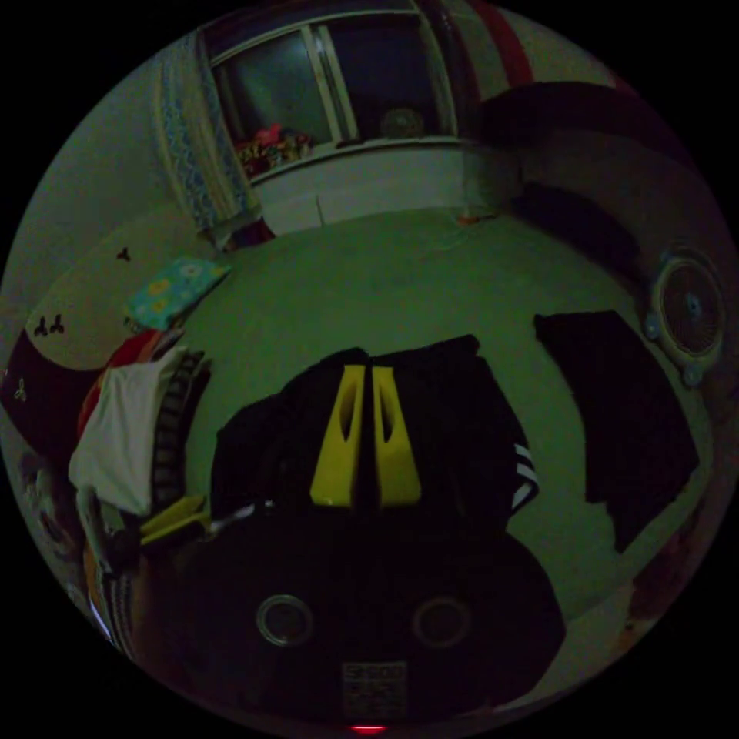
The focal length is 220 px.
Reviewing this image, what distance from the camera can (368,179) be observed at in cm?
113.7

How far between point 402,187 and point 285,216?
87.3 cm

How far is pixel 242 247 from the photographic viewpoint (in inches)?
54.96

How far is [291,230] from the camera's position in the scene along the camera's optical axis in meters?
1.363

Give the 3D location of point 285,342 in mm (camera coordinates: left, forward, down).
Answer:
(221, 528, -85)

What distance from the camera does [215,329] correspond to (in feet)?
2.197

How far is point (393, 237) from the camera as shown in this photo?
88.2cm

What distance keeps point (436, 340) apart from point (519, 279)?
1.271 feet

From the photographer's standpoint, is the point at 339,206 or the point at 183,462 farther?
the point at 339,206

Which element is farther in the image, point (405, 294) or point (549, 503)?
point (405, 294)

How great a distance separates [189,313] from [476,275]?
1.270 metres

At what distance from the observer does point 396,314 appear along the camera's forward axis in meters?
0.513

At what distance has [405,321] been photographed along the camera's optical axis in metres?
0.491

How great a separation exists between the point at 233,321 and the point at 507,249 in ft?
3.472

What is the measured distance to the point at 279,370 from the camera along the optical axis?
18.48 inches

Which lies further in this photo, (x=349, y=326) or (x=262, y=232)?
(x=262, y=232)

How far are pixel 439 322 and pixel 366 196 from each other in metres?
1.368

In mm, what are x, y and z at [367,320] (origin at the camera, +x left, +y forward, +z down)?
(12, 518, -135)

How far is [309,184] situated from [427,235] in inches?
40.79

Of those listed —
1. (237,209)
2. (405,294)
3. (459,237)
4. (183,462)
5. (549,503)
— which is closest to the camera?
(549,503)

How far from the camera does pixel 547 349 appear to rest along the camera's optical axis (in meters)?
0.360

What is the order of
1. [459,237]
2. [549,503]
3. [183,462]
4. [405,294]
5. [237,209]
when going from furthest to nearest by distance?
[237,209], [459,237], [405,294], [183,462], [549,503]

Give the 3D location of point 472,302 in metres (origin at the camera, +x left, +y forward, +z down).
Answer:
(-0.249, 0.494, -0.185)
